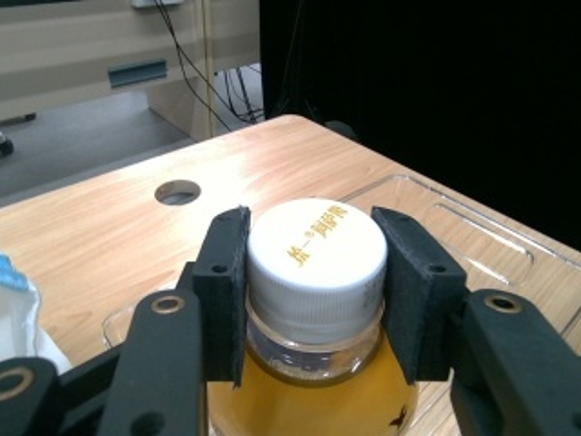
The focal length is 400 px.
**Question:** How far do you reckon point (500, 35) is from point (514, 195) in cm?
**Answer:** 44.0

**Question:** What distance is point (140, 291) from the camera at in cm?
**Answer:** 31.8

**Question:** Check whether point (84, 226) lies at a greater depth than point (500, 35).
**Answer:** No.

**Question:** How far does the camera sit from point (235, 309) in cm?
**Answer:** 7.4

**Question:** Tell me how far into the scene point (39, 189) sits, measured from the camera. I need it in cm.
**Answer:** 140.4

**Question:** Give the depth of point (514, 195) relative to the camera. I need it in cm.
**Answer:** 117.4

